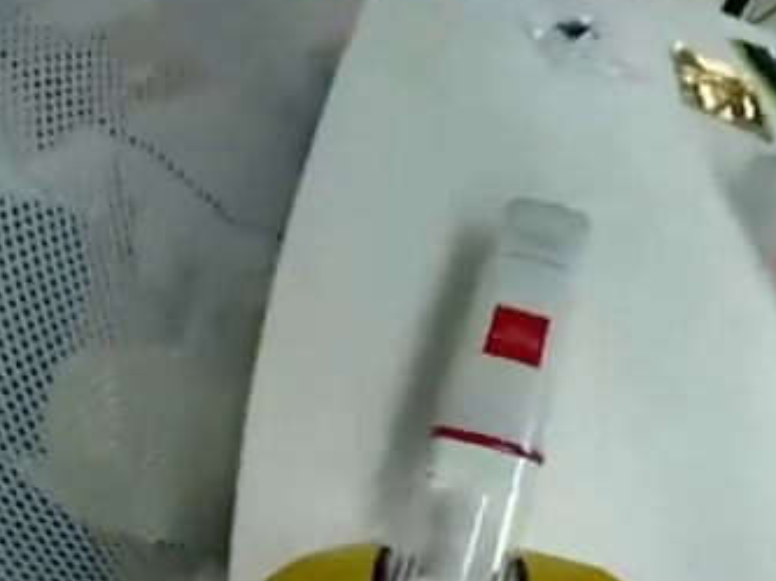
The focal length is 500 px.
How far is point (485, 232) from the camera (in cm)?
18.0
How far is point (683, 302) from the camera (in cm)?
17.6
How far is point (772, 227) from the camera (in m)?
0.184
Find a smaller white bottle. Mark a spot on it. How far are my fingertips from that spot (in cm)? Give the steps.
Where the fingertips would meet: pixel (497, 526), depth ≈ 12.8 cm
Smaller white bottle: pixel (455, 544), depth ≈ 10.8 cm
Ahead = object depth - fingertip depth = 10.8 - 12.8 = -2.0 cm
Right of the fingertips ≈ -1.1 cm
Down from the fingertips ≈ -0.4 cm
Distance = sqrt(ahead^2 + right^2 + down^2) = sqrt((-2.0)^2 + (-1.1)^2 + (-0.4)^2) = 2.3 cm
